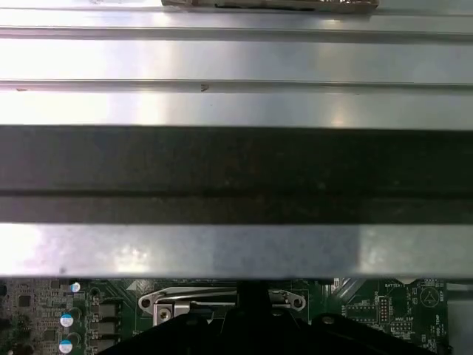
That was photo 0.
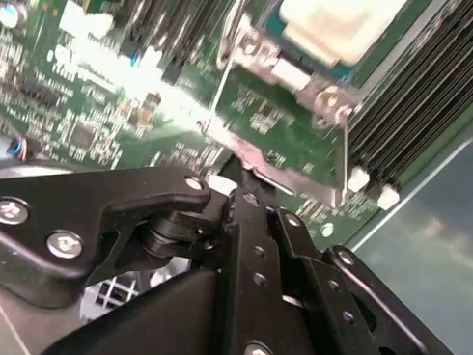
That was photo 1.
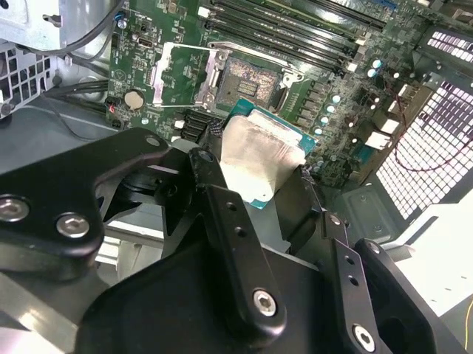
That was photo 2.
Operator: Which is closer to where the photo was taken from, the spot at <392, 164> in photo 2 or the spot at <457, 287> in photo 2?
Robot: the spot at <392, 164> in photo 2
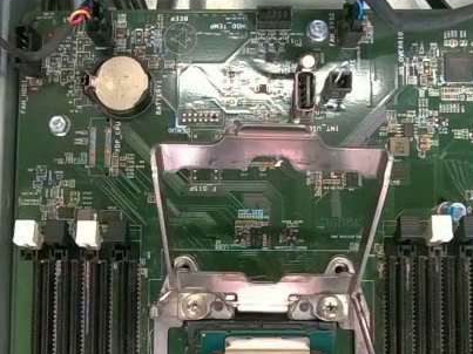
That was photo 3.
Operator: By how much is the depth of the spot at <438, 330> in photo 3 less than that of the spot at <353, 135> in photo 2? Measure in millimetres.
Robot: 181 mm
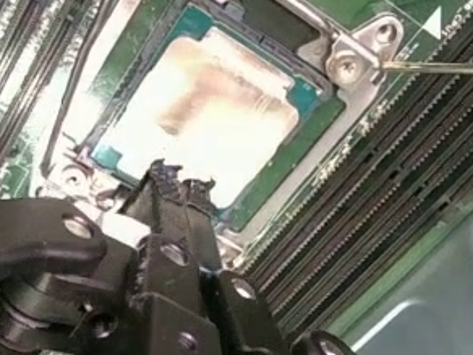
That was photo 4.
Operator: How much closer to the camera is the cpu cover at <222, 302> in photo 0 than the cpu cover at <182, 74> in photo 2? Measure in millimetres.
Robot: 125 mm
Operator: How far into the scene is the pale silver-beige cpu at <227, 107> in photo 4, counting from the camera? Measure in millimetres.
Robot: approximately 183 mm
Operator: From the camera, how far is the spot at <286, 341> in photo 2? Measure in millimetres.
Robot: approximately 63 mm
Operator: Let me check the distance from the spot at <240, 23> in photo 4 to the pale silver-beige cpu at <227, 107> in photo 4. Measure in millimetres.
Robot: approximately 22 mm
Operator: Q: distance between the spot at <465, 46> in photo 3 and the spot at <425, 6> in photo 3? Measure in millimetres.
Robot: approximately 25 mm
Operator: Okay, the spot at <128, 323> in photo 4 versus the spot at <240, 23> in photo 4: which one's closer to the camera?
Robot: the spot at <128, 323> in photo 4
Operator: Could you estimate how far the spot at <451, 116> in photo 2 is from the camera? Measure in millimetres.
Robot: approximately 246 mm
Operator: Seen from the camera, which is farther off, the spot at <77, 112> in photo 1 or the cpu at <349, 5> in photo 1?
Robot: the spot at <77, 112> in photo 1
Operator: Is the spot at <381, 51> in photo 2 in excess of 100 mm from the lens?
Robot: yes
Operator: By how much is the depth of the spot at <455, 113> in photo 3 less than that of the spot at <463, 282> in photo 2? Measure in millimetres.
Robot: 325 mm
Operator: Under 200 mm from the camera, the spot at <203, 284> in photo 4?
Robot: yes
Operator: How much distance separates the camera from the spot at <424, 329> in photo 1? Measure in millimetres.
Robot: approximately 101 mm
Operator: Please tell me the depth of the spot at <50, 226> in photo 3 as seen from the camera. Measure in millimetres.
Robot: approximately 151 mm
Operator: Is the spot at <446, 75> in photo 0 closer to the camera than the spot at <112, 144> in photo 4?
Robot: no
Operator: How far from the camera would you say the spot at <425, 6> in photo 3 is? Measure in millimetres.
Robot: approximately 187 mm
